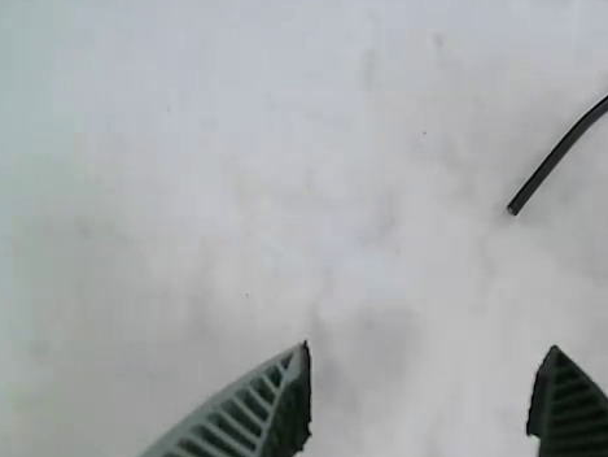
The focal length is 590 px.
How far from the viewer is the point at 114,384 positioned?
0.168 metres

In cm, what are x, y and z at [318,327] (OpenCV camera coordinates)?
(0.4, 2.7, 15.9)

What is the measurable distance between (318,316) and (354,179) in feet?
0.129

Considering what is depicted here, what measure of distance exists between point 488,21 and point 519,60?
0.015 meters

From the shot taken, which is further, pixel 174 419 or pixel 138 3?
pixel 138 3

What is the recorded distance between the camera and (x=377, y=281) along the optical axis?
0.520ft

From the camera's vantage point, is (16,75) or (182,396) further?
(16,75)

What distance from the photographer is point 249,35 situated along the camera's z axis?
18.0 centimetres

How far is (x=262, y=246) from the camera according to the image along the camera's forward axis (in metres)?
0.167

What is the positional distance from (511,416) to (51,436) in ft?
0.414

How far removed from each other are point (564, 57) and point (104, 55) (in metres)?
0.136

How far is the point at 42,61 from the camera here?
19.3 cm

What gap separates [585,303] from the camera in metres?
0.147

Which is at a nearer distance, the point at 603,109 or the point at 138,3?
the point at 603,109

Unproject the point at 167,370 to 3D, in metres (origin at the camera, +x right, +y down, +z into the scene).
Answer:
(-0.038, 0.040, 0.166)

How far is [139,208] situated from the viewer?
17.7 centimetres

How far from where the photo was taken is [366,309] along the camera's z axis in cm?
15.8

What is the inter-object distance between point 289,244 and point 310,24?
6.6cm

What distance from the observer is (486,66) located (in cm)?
16.3

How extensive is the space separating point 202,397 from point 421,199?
0.081 metres

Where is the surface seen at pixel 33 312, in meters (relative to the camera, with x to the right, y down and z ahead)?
(-0.080, 0.025, 0.178)
